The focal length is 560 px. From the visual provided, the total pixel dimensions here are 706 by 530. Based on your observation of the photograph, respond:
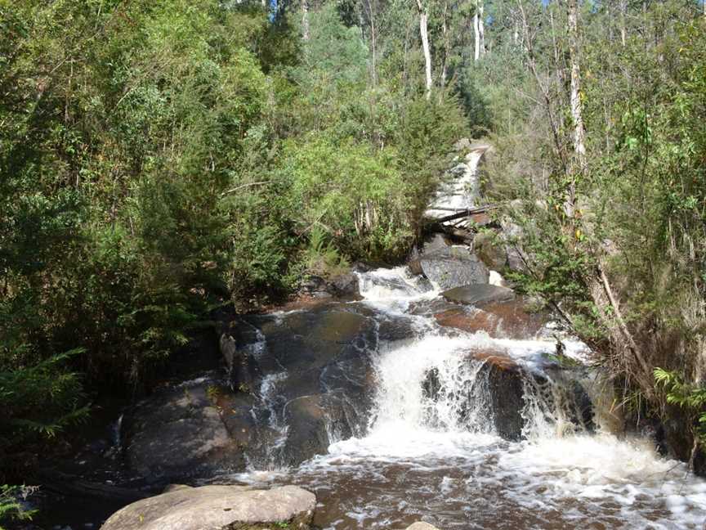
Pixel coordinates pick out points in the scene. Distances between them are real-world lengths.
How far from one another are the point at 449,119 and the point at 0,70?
13513 millimetres

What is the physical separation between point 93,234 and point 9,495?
372 centimetres

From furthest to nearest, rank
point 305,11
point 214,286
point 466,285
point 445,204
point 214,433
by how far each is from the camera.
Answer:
point 305,11 → point 445,204 → point 466,285 → point 214,286 → point 214,433

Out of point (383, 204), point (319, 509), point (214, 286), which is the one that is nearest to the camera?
point (319, 509)

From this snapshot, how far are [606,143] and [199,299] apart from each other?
6828 millimetres

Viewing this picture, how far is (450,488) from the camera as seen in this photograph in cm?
670

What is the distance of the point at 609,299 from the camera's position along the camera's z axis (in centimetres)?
622

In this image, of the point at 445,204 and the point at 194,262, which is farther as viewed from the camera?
the point at 445,204

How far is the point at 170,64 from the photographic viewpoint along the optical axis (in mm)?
12938

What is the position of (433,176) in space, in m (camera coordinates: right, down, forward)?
(2.34, -2.57, 16.33)

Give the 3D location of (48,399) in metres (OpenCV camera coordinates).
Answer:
(-3.34, 1.48, 6.18)

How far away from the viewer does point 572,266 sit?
6238 mm

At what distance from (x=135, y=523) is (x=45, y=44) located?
7.63m

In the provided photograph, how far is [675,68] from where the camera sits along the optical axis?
12867 mm

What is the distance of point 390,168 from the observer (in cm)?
1636

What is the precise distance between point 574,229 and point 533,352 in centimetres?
365

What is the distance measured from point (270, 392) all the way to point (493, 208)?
14.8 ft

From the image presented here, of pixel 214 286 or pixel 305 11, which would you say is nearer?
pixel 214 286

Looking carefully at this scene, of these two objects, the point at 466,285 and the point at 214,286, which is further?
the point at 466,285

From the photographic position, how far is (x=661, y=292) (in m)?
5.88

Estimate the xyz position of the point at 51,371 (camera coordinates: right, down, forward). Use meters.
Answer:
(-3.76, 1.33, 7.02)

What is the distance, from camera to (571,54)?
22.7ft

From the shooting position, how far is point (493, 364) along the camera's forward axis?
888 centimetres
